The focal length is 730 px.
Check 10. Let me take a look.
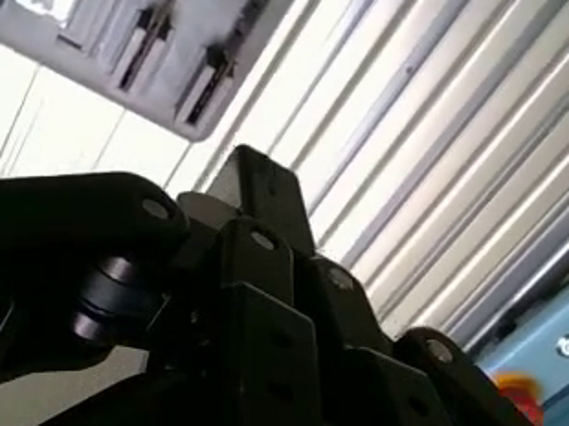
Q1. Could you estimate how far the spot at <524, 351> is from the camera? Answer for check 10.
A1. Roughly 41.4 centimetres.

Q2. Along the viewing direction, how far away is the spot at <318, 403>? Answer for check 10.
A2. Roughly 8.4 centimetres.

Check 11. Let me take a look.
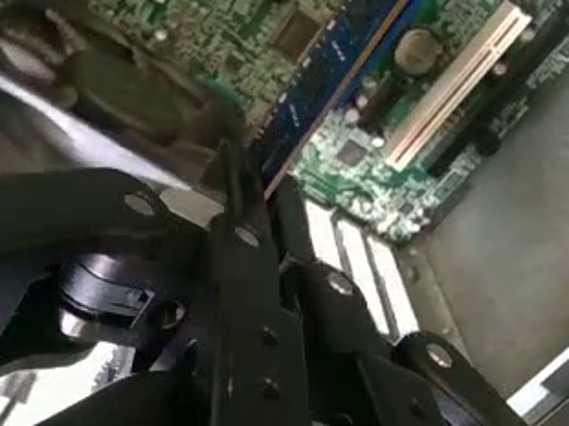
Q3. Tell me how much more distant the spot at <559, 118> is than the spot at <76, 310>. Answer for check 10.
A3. Roughly 28.2 centimetres.

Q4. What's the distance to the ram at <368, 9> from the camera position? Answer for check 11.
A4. Roughly 14.4 centimetres.

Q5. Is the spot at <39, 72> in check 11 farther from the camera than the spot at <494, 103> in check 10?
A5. No.

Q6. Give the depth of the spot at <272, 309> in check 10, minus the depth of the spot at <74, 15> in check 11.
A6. -16.1 centimetres.

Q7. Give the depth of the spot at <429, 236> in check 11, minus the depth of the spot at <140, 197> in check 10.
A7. 26.5 centimetres.

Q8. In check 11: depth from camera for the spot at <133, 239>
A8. Roughly 10.4 centimetres.

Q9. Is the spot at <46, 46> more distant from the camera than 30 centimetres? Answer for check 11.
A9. No.

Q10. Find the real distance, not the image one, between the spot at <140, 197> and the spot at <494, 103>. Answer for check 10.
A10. Roughly 30.0 centimetres.

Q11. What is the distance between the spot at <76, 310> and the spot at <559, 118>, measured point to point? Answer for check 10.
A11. Roughly 33.5 centimetres.

